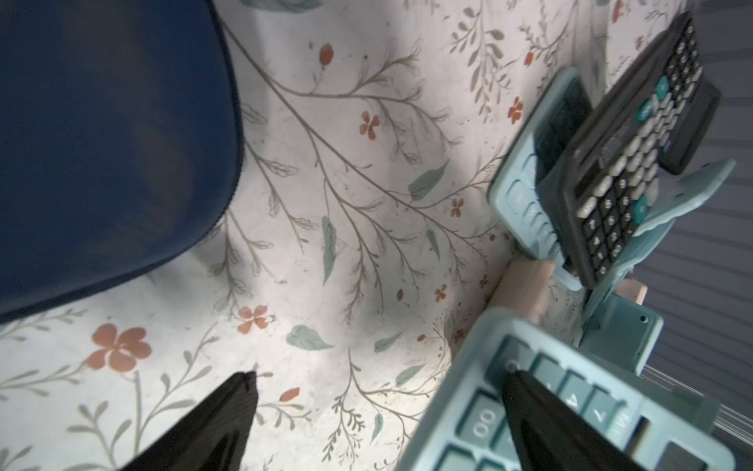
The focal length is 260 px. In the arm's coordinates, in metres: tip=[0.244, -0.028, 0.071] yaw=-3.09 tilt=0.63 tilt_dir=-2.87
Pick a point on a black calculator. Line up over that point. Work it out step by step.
Black calculator: pixel (641, 133)
Spot straight below the gripper: (312, 305)
Gap right in the image ≈ 0.244 m
Gap up in the image ≈ 0.080 m
Image right, in the arm's axes = (cos(yaw), sin(yaw)) = (cos(-3.09), sin(-3.09)) = (-0.999, -0.052)
Image up, in the arm's axes = (-sin(yaw), cos(yaw)) = (0.052, -0.999)
Move = gap right × image right + gap up × image up = 0.244 × (-0.999, -0.052) + 0.080 × (0.052, -0.999) = (-0.240, -0.093) m
New position = tip + move = (0.244, -0.028) + (-0.240, -0.093) = (0.004, -0.121) m
Distance to move = √((-0.240)² + (-0.093)²) = 0.257 m
Lined up to begin with (within 0.02 m)? 0.257 ≥ 0.02, so no
